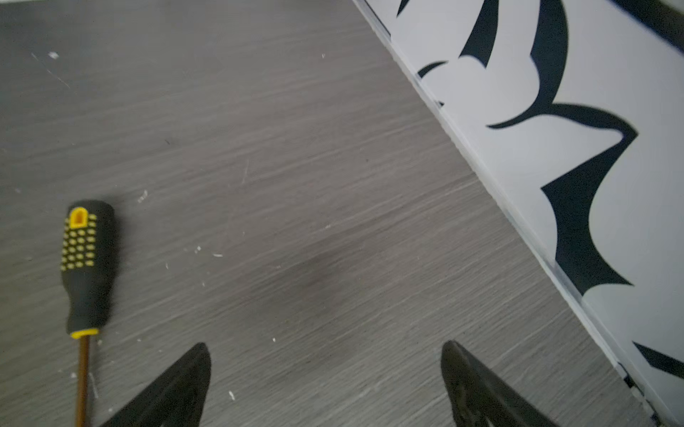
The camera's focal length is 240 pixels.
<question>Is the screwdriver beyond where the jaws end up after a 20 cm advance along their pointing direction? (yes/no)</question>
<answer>no</answer>
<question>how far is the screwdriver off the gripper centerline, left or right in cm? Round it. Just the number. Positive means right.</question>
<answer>-18</answer>
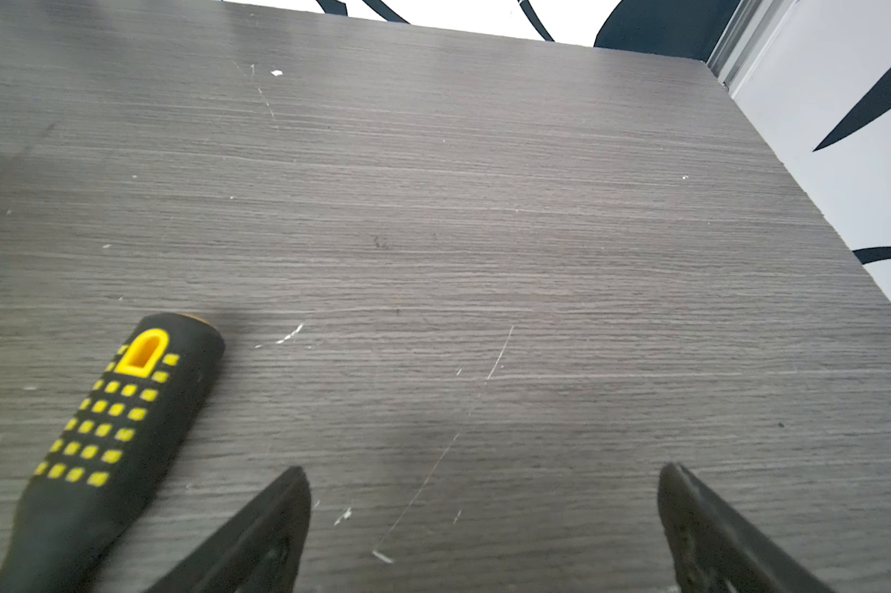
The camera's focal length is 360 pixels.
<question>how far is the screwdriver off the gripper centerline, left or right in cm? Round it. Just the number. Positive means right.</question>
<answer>-11</answer>
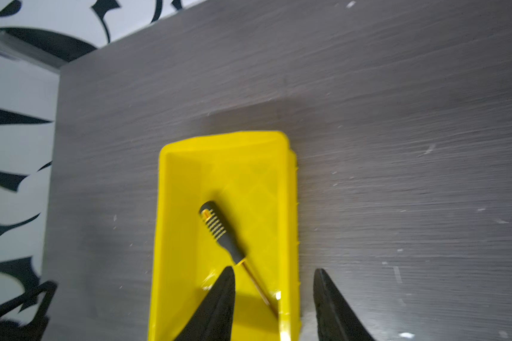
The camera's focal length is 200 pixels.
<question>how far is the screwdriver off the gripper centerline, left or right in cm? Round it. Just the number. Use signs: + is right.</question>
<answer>-8</answer>
